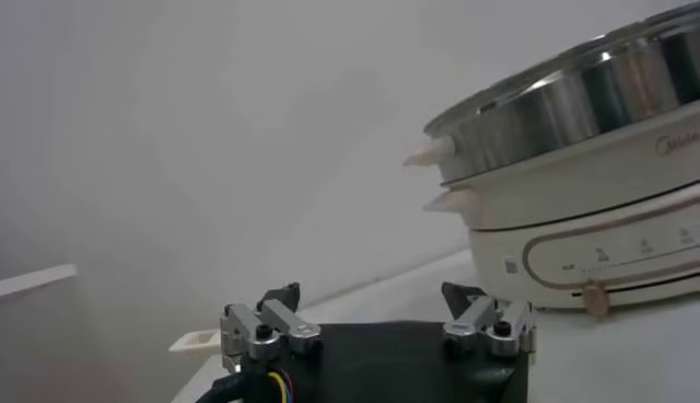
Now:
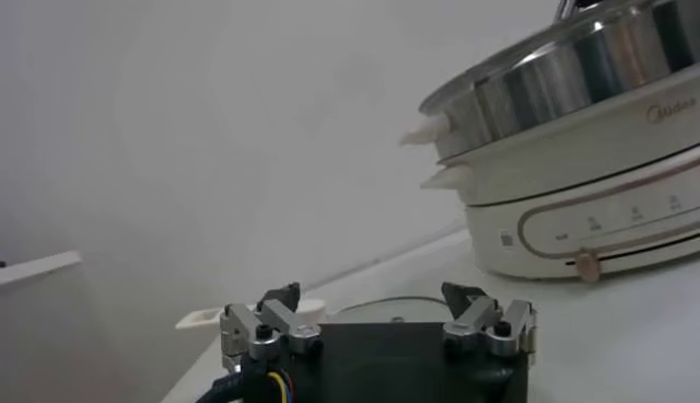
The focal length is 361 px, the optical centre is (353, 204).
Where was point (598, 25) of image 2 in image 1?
[606, 56]
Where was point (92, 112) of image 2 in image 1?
[97, 123]
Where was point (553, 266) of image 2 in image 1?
[559, 296]
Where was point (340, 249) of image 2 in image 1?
[340, 267]
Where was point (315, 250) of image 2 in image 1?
[315, 267]
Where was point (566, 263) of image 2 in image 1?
[572, 294]
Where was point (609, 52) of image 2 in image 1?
[617, 82]
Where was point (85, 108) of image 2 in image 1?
[90, 120]
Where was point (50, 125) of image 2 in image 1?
[55, 135]
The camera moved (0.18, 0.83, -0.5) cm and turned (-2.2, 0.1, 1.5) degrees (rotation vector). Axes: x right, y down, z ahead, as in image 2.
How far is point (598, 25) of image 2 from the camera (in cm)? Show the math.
Match in image 1: (606, 56)
Lens distortion: small
With the camera's turn undone = (606, 56) rotated by (2.2, -0.1, -1.5) degrees = (605, 33)
Parallax in y = 33 - 25 = 8 px, too small to triangulate
Depth by eye: about 27.1 cm
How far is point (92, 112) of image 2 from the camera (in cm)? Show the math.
Match in image 1: (97, 123)
Lens distortion: small
With the camera's turn undone = (97, 123) rotated by (2.2, -0.1, -1.5) degrees = (91, 115)
Parallax in y = 115 - 112 = 3 px, too small to triangulate
Depth by eye: about 68.7 cm
